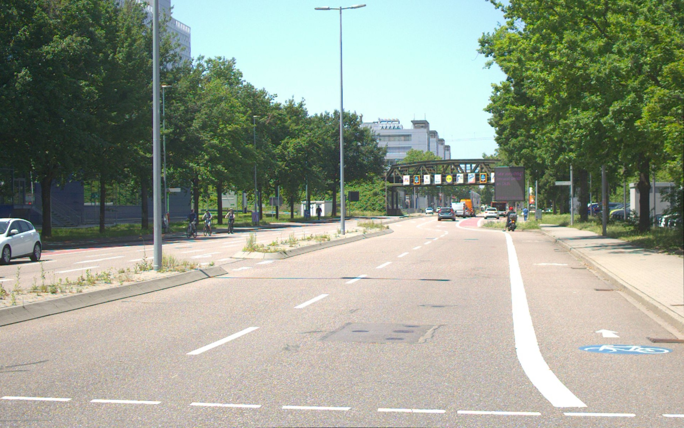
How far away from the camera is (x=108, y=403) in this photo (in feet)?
30.4

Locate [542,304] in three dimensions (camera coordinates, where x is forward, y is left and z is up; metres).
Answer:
(20.04, -3.33, -1.54)

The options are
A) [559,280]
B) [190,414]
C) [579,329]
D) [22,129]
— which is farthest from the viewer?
[22,129]

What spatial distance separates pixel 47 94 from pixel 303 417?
179 ft

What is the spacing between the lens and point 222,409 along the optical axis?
9168 millimetres

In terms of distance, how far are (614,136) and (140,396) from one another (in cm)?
3538

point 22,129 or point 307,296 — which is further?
point 22,129

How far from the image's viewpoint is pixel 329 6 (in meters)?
54.7

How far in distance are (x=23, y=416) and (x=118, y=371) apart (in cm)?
239

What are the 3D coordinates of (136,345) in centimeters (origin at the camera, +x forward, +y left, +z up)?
(1319, 220, -146)

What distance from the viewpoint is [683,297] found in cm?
1989

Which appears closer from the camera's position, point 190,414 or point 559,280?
point 190,414

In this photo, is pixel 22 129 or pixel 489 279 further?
pixel 22 129

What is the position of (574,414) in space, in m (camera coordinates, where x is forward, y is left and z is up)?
(9.05, -1.74, -1.51)

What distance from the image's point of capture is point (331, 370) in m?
11.5

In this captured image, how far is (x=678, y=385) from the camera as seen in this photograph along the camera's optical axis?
10.7m

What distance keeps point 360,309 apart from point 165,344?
575 centimetres

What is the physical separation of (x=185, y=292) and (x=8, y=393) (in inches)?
465

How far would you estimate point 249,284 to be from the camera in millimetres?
23699

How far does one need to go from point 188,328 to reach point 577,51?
76.5 feet

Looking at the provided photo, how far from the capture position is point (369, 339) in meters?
14.4

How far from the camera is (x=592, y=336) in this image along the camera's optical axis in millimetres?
14929

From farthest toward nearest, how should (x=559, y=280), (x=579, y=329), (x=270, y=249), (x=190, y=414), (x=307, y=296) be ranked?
(x=270, y=249) → (x=559, y=280) → (x=307, y=296) → (x=579, y=329) → (x=190, y=414)
